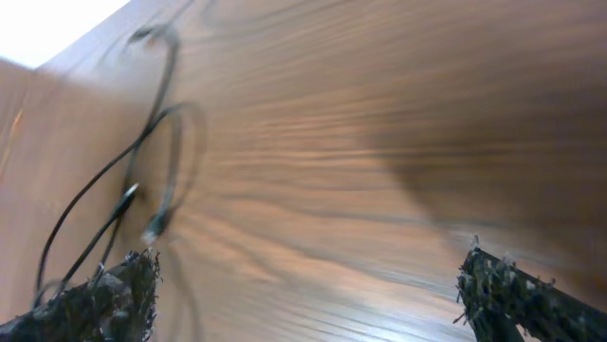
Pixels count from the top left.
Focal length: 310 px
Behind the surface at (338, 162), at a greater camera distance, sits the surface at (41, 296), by 25.5 cm.
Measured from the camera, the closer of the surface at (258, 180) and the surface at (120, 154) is the surface at (258, 180).
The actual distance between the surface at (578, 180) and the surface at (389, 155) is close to 8.1 cm.
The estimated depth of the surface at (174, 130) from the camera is 32.0 cm.
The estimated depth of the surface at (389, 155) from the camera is 17.3 cm.
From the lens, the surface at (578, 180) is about 12.3 cm away.
